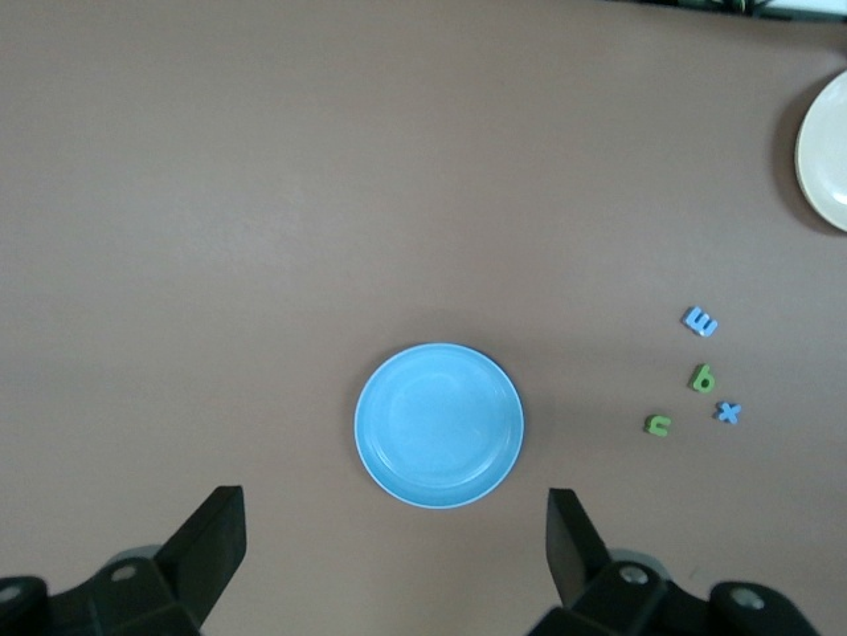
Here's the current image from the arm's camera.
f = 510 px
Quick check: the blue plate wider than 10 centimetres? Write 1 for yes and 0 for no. 1
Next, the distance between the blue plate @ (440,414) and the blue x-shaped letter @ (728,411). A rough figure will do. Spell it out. thirty-six centimetres
